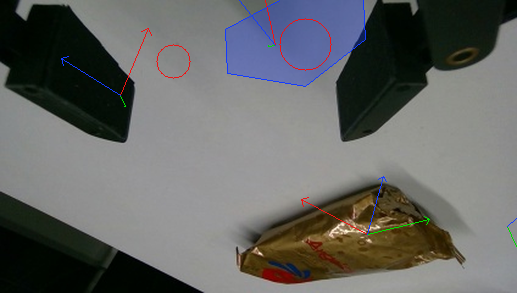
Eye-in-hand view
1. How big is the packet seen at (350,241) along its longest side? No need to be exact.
14 cm
